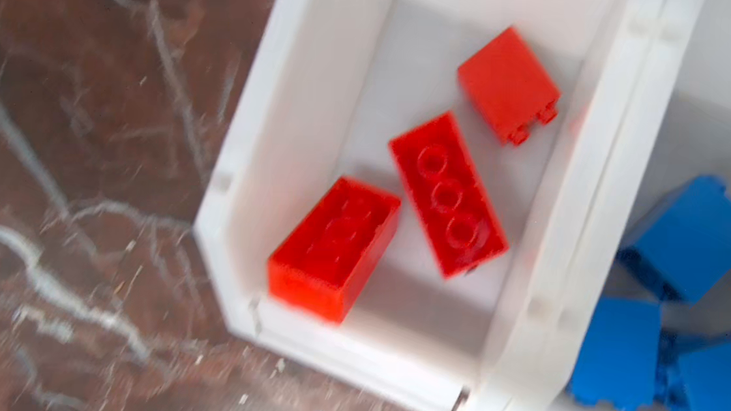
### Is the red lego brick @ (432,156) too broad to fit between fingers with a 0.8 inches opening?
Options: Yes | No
Yes

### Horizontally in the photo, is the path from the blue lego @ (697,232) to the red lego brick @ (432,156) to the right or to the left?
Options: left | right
left

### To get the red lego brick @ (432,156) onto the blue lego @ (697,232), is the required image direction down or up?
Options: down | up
down

